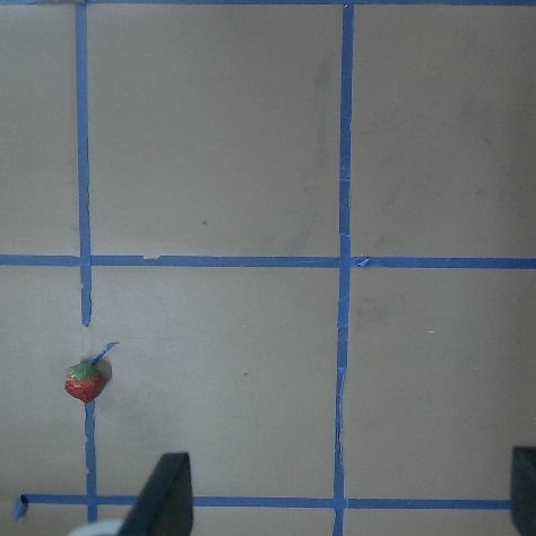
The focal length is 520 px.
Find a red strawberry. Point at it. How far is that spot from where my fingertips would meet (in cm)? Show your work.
Where the fingertips would meet: pixel (347, 462), depth ~ 16.0 cm
Red strawberry: pixel (86, 379), depth ~ 48.0 cm
Ahead = object depth - fingertip depth = 48.0 - 16.0 = 32.0 cm
Right of the fingertips ~ -21.5 cm
Down from the fingertips ~ 3.9 cm
Straight-line distance = sqrt(ahead**2 + right**2 + down**2) = sqrt(32.0**2 + (-21.5)**2 + 3.9**2) = 38.7 cm
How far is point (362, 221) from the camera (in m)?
0.492
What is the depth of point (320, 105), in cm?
48.3
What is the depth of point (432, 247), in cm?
49.4
